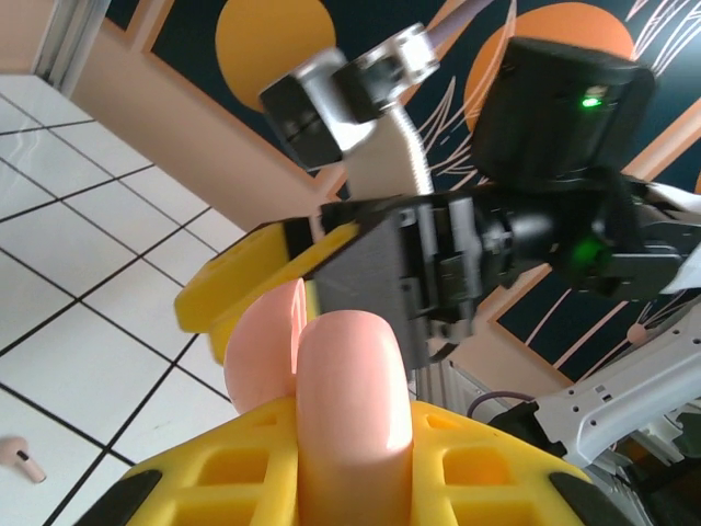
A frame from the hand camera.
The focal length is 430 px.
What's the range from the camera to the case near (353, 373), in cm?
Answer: Roughly 7.1 centimeters from the viewpoint.
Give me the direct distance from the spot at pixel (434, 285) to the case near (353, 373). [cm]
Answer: Close to 10.0 centimeters.
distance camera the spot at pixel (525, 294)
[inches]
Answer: Looks like 28.2 inches.
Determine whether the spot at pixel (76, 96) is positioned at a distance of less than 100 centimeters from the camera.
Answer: Yes
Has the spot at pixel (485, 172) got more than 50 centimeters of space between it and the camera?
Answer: No
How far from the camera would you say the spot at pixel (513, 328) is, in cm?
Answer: About 74.5 centimeters.
